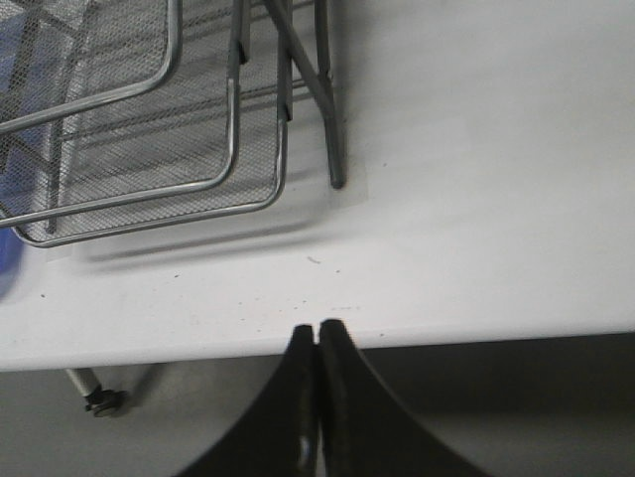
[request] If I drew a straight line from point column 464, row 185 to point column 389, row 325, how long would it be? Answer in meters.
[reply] Around 0.105 metres.
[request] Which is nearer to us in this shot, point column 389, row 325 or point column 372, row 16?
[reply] Point column 389, row 325 is nearer.
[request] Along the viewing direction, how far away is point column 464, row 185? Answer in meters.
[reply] 0.324 metres from the camera.
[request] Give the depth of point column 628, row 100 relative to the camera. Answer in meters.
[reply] Depth: 0.304 metres.
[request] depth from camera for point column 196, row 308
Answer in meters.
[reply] It's 0.372 metres away.
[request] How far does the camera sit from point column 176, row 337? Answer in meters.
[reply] About 0.371 metres.
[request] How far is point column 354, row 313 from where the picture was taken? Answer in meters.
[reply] Roughly 0.325 metres from the viewpoint.
